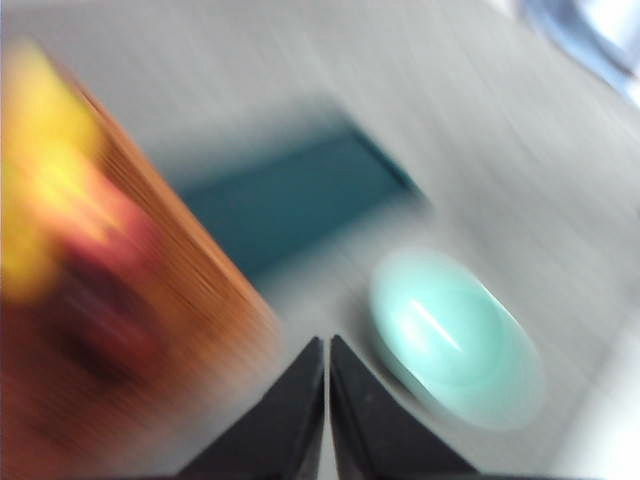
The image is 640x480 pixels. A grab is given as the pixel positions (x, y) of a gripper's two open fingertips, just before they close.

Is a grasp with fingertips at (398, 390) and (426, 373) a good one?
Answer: Yes

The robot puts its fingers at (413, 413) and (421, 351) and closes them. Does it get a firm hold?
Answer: Yes

